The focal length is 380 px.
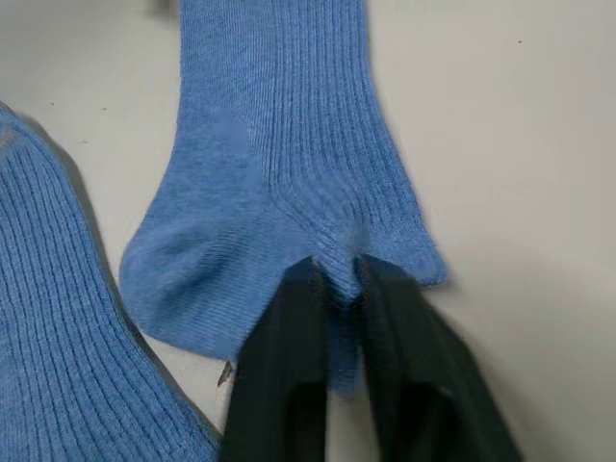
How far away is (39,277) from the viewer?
0.408 feet

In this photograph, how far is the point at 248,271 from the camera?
11.1 centimetres

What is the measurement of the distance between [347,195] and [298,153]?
0.02 m

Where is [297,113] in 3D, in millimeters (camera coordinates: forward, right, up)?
(129, -3, 40)

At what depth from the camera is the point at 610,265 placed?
3.86 inches

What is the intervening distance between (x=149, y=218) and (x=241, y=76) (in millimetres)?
64

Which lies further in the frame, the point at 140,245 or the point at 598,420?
the point at 140,245

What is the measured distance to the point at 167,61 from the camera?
157 millimetres

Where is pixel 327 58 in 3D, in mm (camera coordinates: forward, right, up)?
(138, 7, 63)

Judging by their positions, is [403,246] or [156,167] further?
[156,167]

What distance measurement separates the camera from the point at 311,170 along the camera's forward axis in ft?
0.39

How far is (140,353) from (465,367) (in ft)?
0.29

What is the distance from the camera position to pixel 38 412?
0.10 meters

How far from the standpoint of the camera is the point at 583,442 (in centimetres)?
8.4

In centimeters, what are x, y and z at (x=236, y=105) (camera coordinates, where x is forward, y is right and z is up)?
(13.8, -2.6, 4.5)

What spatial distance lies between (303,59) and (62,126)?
0.336ft

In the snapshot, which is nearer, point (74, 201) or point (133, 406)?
point (133, 406)

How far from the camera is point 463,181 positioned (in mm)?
113

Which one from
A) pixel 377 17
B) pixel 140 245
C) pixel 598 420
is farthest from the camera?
pixel 377 17

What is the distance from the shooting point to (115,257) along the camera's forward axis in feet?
0.41

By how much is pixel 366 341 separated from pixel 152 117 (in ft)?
0.39

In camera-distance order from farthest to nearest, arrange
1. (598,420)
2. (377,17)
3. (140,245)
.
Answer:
(377,17), (140,245), (598,420)

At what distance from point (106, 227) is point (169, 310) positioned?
4.2 cm
